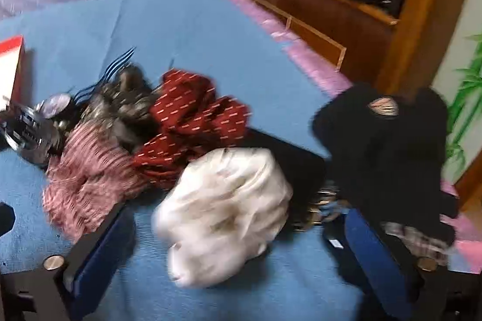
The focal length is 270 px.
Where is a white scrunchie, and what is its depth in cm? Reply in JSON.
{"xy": [226, 207], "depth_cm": 14.2}
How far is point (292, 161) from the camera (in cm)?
22.2
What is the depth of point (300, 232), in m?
0.18
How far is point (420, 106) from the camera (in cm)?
18.1
